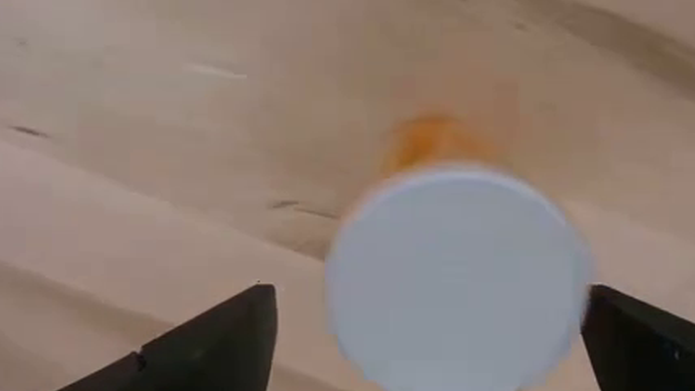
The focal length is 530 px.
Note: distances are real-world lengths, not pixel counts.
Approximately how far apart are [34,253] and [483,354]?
147 millimetres

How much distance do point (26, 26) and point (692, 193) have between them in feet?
0.621

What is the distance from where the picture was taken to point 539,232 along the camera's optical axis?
80 mm

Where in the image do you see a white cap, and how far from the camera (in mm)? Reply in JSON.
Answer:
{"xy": [457, 284], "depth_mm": 84}

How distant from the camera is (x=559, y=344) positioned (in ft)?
0.286

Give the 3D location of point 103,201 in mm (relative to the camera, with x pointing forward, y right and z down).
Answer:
(163, -73, 2)

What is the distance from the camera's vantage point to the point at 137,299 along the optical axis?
17.3 cm

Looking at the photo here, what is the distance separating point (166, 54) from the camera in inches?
5.77

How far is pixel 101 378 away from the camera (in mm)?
68

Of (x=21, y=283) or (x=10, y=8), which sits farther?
(x=21, y=283)

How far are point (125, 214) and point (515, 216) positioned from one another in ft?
0.409

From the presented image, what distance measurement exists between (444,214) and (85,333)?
0.148 meters

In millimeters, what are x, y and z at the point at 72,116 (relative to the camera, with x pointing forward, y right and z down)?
(155, -77, -22)

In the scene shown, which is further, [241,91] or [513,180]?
[241,91]

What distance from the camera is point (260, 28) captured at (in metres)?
0.142

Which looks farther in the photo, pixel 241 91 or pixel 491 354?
pixel 241 91

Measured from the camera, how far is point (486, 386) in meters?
0.091

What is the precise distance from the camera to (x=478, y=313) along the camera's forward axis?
8.6cm
